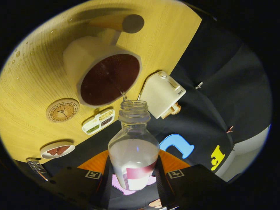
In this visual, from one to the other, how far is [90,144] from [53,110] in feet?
1.607

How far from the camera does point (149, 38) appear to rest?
0.210 metres

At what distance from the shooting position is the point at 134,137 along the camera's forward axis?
0.314 feet

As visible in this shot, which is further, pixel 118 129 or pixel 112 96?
pixel 118 129

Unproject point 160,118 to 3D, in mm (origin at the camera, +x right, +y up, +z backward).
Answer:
(161, -113, -718)

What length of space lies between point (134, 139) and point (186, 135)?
2.444ft

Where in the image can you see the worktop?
(30, 87)

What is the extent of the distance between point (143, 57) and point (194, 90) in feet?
2.905

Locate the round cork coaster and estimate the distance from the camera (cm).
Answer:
(63, 110), 18.0 cm

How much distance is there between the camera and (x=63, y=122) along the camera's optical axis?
207 millimetres

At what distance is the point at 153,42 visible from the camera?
0.237m

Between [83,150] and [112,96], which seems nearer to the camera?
[112,96]

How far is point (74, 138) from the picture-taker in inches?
12.24

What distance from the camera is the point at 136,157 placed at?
8.4 cm

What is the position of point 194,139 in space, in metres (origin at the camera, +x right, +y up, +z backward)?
(0.475, -0.331, -0.673)

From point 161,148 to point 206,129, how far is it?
20.72 inches

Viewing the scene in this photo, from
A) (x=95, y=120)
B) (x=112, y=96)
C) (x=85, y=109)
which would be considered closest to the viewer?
(x=112, y=96)

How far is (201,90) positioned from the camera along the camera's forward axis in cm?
87.0

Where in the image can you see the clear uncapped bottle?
(134, 145)

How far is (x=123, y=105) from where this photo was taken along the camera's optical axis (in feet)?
0.315

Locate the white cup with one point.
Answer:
(103, 72)
